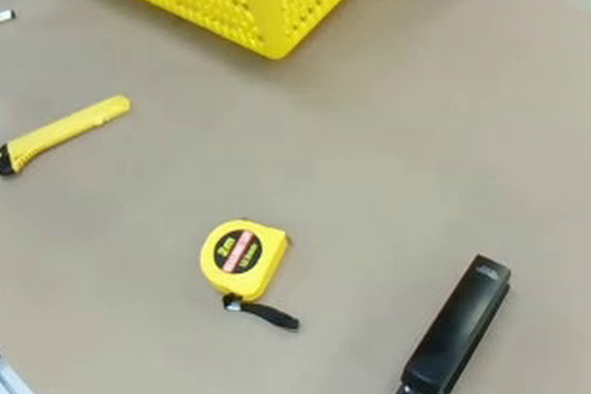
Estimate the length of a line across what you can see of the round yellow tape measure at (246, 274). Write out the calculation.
Real size ~ 7.2 cm
Edge pixels: (240, 221), (252, 312)
Apparent size = sqrt((252 - 240)**2 + (312 - 221)**2) = 92 px
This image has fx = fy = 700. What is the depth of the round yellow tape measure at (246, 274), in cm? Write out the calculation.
Depth = focal length * real size / apparent size = 700 * 7.2 / 92 = 54.8 cm
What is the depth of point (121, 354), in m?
0.529
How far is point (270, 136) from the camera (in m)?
0.607
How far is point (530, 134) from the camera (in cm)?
55.7
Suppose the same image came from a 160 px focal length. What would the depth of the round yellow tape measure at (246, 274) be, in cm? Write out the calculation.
Depth = focal length * real size / apparent size = 160 * 7.2 / 92 = 12.5 cm
